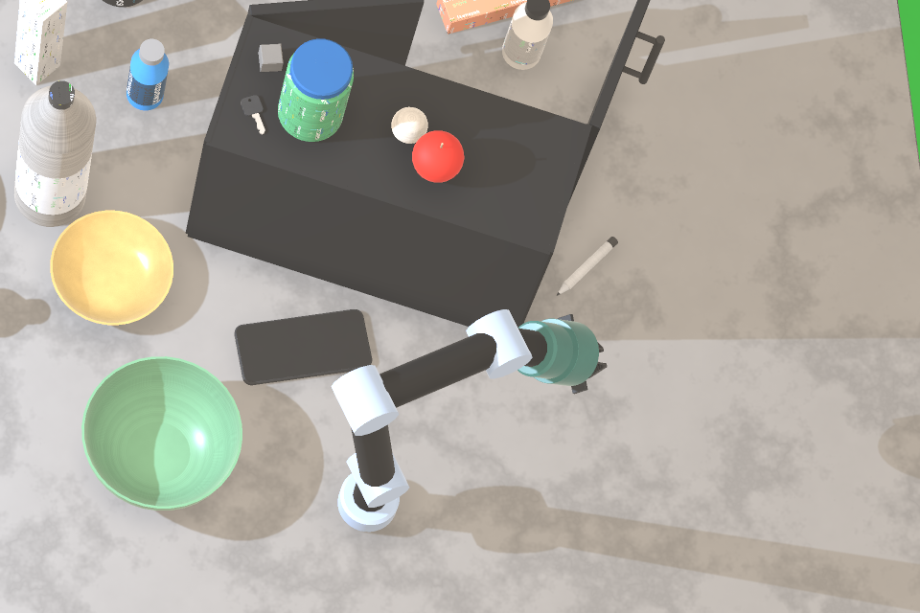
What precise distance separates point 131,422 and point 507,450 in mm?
459

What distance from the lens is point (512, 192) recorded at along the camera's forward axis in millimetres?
4984

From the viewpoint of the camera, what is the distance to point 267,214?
5.089 m

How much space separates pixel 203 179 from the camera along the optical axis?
16.565 feet

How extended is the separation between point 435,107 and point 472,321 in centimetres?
32.7

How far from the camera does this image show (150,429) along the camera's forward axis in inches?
201.75

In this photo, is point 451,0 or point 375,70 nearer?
point 375,70

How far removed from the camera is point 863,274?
5328 millimetres

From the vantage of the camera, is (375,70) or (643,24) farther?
(643,24)

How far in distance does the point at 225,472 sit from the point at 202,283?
0.887 feet

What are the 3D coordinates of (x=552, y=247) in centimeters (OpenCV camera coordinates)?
(10.8, -6.9, 496.6)

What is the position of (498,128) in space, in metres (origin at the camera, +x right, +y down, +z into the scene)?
(0.046, -0.210, 5.011)

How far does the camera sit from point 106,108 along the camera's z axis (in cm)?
527.0

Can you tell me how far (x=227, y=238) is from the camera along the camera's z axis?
519.1cm

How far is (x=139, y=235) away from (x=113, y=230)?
0.032 metres

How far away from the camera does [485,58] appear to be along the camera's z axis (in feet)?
17.596
